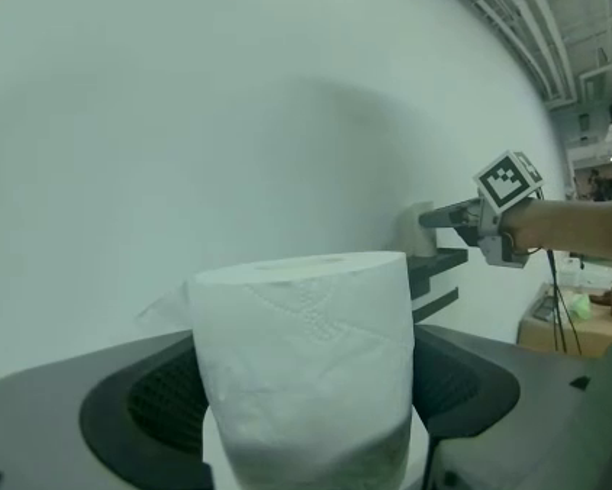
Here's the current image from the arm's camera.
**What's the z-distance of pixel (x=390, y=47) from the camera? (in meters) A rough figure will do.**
0.36 m

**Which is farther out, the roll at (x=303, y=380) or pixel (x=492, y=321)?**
Pixel (x=492, y=321)

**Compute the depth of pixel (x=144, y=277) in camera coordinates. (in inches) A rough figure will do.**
9 in

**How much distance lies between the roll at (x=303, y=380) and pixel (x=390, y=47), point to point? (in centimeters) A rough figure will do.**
60 cm

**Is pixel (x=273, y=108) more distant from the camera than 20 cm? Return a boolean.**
True

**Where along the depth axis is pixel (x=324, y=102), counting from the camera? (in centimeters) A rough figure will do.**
31 cm

